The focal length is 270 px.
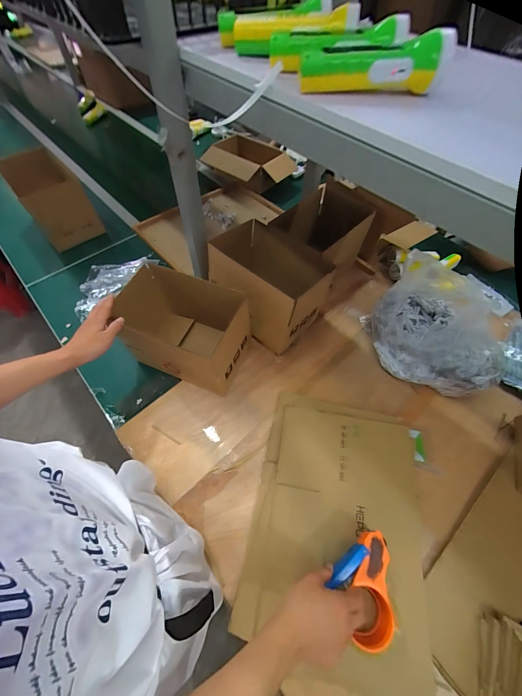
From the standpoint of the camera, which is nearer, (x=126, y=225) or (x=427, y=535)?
(x=427, y=535)

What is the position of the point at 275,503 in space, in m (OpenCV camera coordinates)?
(0.029, 0.318, 0.560)

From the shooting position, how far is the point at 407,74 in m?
0.329

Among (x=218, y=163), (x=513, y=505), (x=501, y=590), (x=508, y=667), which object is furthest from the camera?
(x=218, y=163)

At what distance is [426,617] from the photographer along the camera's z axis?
1.568ft

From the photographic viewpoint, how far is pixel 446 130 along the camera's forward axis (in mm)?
331

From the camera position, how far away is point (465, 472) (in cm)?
60.6

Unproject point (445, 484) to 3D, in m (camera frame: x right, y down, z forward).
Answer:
(0.398, 0.294, 0.593)

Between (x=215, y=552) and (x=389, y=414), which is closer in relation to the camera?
(x=215, y=552)

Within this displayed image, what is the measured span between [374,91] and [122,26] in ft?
1.186

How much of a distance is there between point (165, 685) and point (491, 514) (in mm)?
629

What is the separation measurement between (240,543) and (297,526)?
4.58 inches

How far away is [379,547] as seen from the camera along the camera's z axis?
1.543ft

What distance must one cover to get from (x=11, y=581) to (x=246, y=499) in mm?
463

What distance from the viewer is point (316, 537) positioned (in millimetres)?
522

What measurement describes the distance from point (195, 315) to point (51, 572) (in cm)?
64.1

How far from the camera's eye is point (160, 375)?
722 millimetres

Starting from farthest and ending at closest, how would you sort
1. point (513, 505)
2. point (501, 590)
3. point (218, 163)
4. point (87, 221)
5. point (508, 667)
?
point (218, 163), point (87, 221), point (513, 505), point (501, 590), point (508, 667)

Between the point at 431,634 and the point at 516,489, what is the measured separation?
1.073 feet

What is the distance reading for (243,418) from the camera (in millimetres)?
663

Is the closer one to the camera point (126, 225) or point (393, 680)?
point (393, 680)

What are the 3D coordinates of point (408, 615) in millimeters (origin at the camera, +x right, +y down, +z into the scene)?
(259, 468, 481)

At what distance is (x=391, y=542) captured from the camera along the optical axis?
535mm
